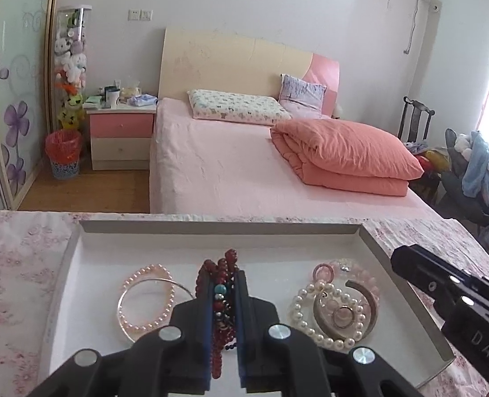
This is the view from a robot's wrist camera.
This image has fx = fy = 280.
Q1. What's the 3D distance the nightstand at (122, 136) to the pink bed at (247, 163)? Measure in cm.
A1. 95.7 centimetres.

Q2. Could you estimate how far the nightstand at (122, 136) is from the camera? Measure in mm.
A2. 1653 millimetres.

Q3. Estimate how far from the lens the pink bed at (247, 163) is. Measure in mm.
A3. 1227 millimetres.

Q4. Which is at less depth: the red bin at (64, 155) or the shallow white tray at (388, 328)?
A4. The shallow white tray.

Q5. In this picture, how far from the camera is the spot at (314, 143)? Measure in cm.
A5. 109.9 centimetres.

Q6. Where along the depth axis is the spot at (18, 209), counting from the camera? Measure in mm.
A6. 1212 millimetres.

